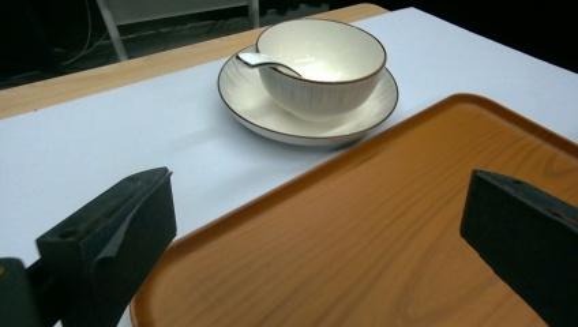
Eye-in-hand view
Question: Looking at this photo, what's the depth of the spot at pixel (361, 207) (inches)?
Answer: ~9.1 in

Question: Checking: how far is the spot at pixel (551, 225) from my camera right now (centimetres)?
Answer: ~6.4 cm

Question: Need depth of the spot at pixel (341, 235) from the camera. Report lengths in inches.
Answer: ~8.4 in

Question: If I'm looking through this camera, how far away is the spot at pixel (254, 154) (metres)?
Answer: ~0.271 m

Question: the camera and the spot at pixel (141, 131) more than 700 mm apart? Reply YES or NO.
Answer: NO

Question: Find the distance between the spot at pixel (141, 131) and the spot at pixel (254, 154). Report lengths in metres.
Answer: ~0.115 m

